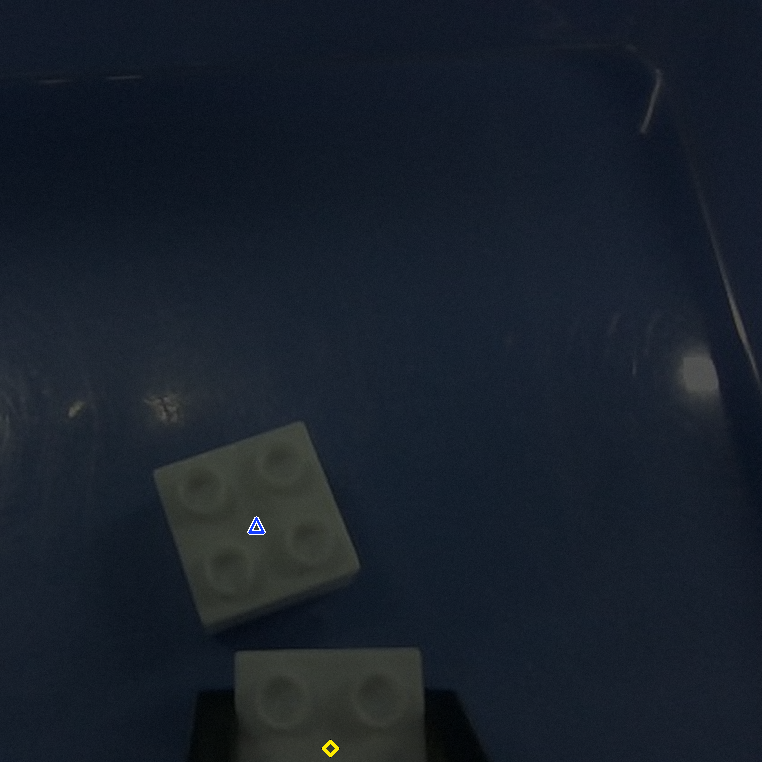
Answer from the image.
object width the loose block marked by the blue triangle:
32 mm
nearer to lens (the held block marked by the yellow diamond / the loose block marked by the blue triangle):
The held block
